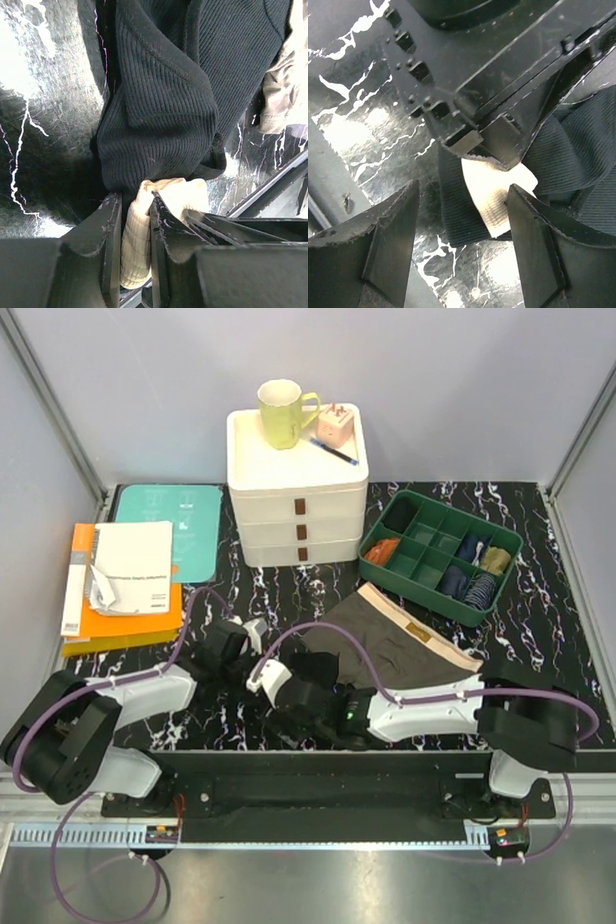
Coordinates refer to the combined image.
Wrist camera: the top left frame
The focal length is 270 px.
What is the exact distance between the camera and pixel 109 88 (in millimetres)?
124

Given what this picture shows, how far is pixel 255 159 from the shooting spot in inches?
10.22

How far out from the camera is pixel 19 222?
11.8cm

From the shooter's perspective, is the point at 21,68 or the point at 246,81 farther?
the point at 246,81

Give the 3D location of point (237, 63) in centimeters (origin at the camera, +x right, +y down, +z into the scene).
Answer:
(4.7, -5.1, 15.4)

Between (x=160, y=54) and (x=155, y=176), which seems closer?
(x=160, y=54)

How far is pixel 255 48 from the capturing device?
15.8 centimetres

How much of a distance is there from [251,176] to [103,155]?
0.606 feet

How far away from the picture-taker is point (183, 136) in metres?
0.133

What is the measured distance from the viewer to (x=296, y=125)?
0.296 meters

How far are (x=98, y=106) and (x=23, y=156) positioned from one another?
0.129 feet

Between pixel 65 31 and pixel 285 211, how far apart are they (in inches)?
14.80

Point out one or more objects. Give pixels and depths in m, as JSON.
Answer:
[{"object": "worktop", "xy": [2, 130], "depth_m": 0.099}, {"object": "black brief", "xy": [160, 96], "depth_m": 0.119}]

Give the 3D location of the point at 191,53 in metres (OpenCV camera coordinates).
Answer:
(0.017, -0.046, 0.125)

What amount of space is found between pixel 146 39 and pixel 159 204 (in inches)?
2.71

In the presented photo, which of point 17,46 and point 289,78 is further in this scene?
point 289,78

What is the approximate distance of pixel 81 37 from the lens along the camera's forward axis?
10.6 cm

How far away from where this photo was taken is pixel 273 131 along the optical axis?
0.230 m
